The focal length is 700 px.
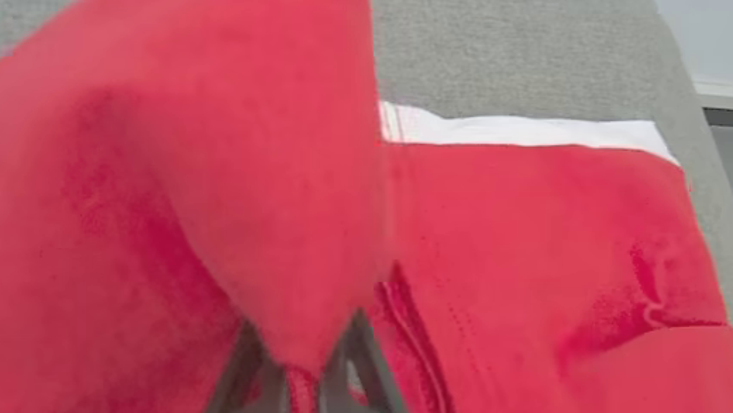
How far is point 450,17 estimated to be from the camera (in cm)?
33.6

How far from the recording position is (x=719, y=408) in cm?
22.8

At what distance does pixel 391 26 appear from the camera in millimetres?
318

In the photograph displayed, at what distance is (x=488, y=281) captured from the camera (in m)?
0.221

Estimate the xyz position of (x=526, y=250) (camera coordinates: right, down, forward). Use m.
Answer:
(0.053, 0.015, 0.236)

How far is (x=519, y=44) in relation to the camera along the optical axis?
34.2 cm

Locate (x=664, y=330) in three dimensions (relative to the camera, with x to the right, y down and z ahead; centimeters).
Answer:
(10.4, 4.3, 24.3)

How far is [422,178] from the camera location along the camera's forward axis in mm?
238

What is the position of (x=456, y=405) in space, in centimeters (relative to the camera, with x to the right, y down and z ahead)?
(2.5, 5.5, 19.0)

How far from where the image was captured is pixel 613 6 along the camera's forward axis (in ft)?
1.270

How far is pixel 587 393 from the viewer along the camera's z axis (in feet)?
0.700

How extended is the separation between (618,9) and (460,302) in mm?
242

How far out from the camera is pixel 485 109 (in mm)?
310
